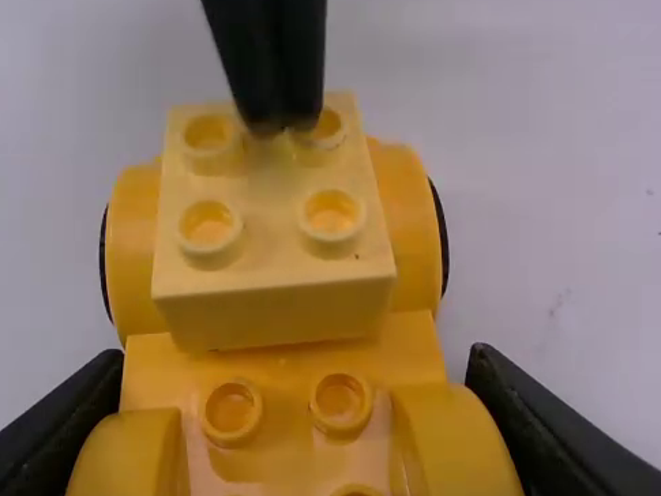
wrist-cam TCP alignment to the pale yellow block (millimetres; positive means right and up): (-3, +33)
